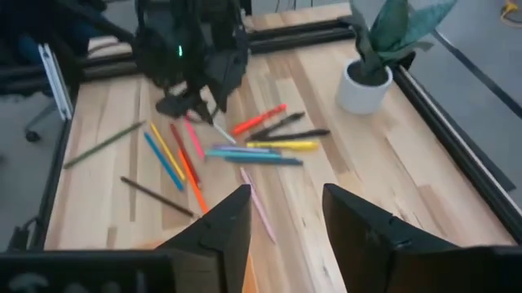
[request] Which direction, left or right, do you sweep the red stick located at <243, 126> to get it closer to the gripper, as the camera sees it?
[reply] right
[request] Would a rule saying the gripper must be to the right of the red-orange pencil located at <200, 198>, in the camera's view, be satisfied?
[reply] yes
